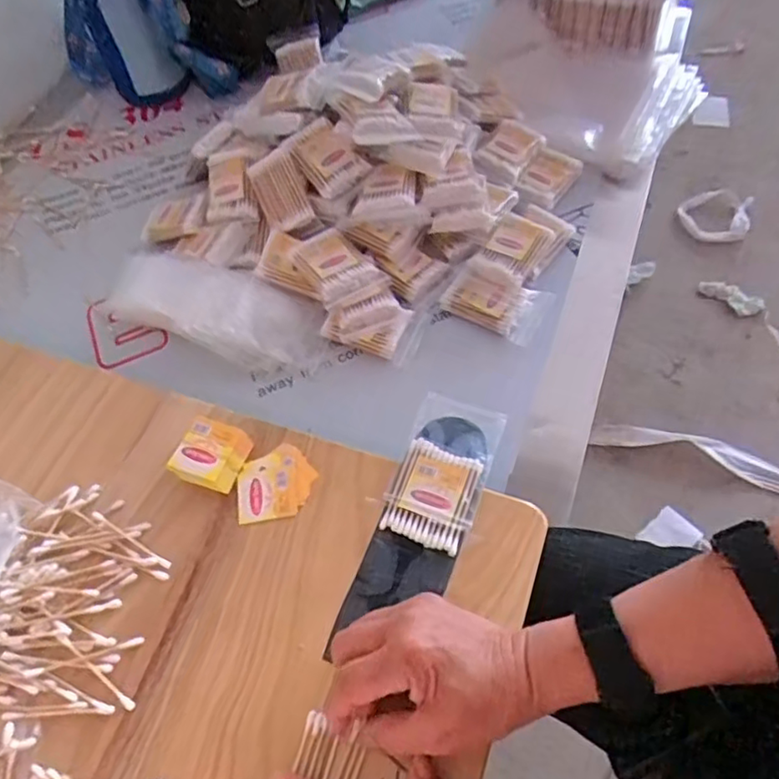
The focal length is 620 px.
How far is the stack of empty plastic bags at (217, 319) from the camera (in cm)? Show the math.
Endpoints: (120, 271), (328, 353)
Real span ≈ 22.1 cm
Span in pixels = √((328 - 120)² + (353 - 271)²) = 224 px
Distance = focal length · real span / span in pixels = 620 · 22.1 / 224 = 61.2 cm
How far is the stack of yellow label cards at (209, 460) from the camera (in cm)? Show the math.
Endpoints: (224, 422), (192, 484)
Real span ≈ 5.2 cm
Span in pixels = √((224 - 192)² + (484 - 422)²) = 70 px
Distance = focal length · real span / span in pixels = 620 · 5.2 / 70 = 46.1 cm
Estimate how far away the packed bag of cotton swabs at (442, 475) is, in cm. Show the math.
Endpoints: (465, 404), (418, 544)
Real span ≈ 10.9 cm
Span in pixels = √((465 - 418)² + (544 - 404)²) = 148 px
Distance = focal length · real span / span in pixels = 620 · 10.9 / 148 = 45.7 cm
